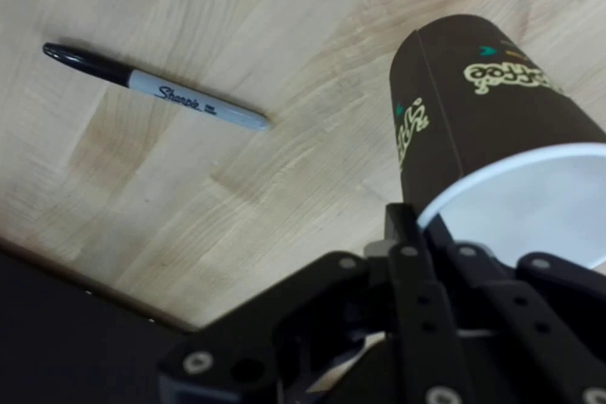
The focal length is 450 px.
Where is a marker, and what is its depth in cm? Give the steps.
Position in the image: (96, 65)
Edges: (43, 47), (269, 125)
Span in pixels = √((269 - 43)² + (125 - 47)²) = 239 px
Physical span ≈ 14.1 cm
Distance = focal length × physical span / span in pixels = 450 × 14.1 / 239 = 26.5 cm
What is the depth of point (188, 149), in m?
0.318
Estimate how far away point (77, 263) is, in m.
0.427
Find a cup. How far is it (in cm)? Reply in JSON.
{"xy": [533, 187], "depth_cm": 19.6}
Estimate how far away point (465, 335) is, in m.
0.097
